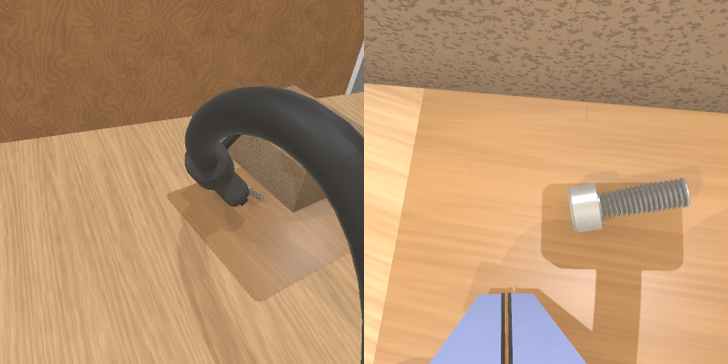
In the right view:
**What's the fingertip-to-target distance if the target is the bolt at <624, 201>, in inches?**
2.0in

